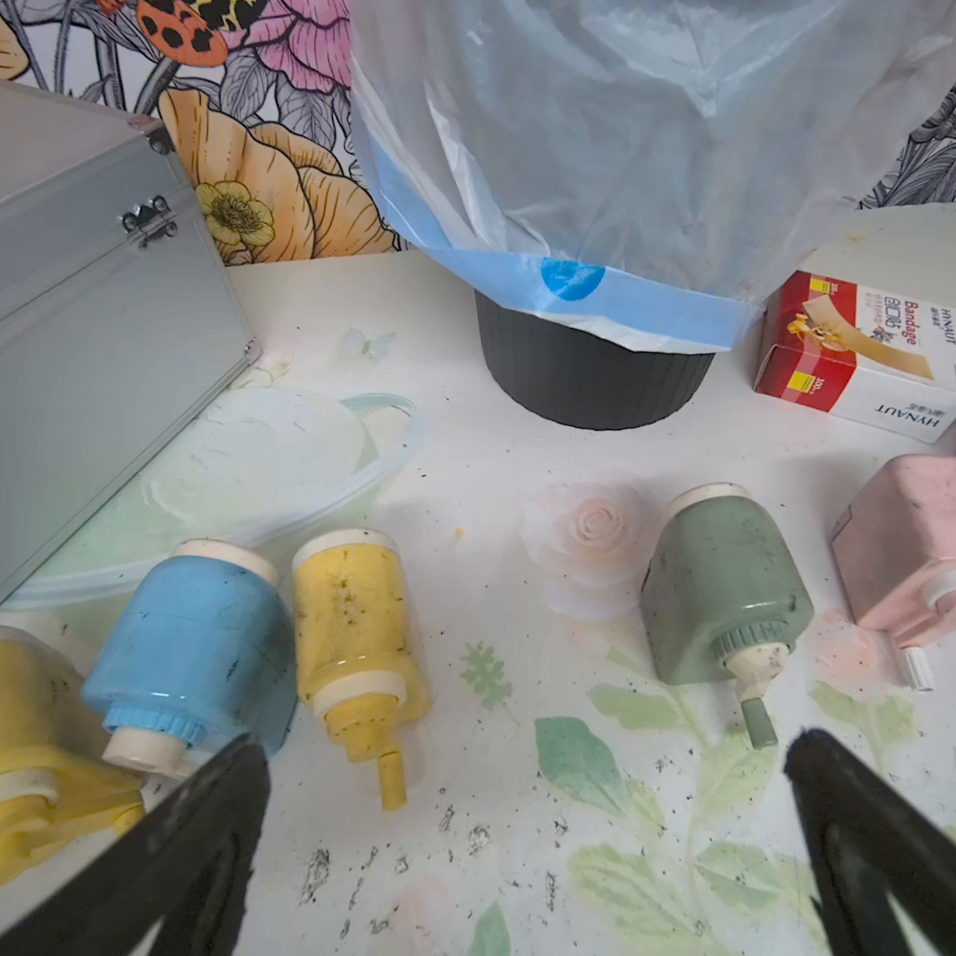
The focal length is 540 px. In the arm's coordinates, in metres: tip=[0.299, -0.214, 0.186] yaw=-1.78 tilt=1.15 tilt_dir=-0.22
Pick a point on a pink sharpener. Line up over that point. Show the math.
Pink sharpener: at (928, 539)
Where the gripper would land: (528, 864)
Error right in the picture ≈ 0.191 m
Error up in the picture ≈ 0.113 m
Picture right, in the arm's axes = (cos(yaw), sin(yaw)) = (cos(-1.78), sin(-1.78)) = (-0.208, -0.978)
Picture up, in the arm's axes = (-sin(yaw), cos(yaw)) = (0.978, -0.208)
Move = error right · picture right + error up · picture up = 0.191 · (-0.208, -0.978) + 0.113 · (0.978, -0.208) = (0.071, -0.210) m
Target = tip + move = (0.299, -0.214) + (0.071, -0.210) = (0.370, -0.424) m
Length of the move = √(0.071² + (-0.210)²) = 0.222 m
Already lined up (within 0.02 m)? 0.222 ≥ 0.02, so no
